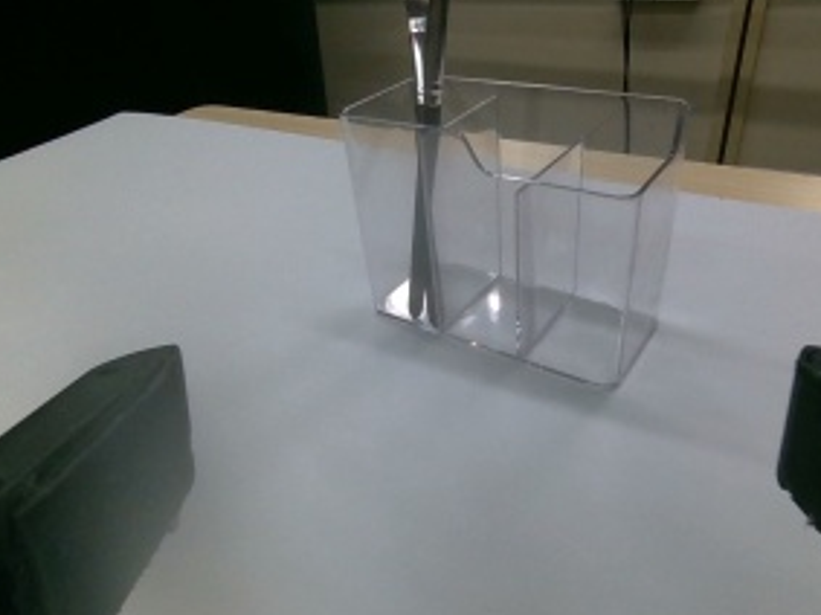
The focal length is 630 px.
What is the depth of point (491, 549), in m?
0.203
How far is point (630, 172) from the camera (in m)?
0.256
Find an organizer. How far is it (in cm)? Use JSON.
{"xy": [517, 195], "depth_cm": 22.9}
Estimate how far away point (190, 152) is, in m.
0.537
